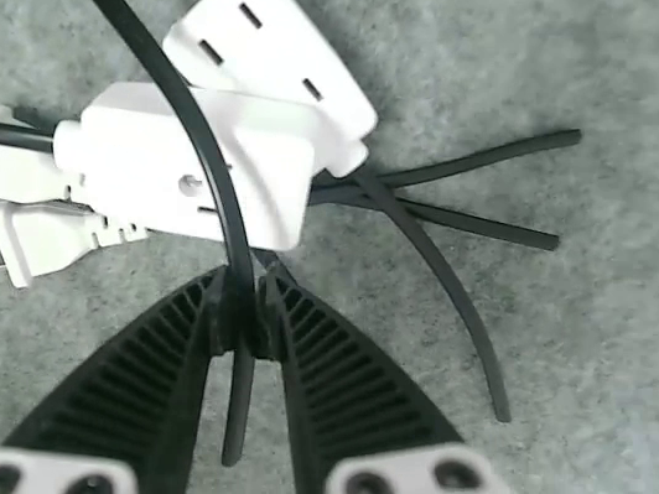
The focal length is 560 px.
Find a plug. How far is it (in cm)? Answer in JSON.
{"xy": [41, 239], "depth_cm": 15.3}
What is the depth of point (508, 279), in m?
0.193
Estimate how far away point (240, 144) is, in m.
0.120
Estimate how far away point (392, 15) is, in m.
0.155
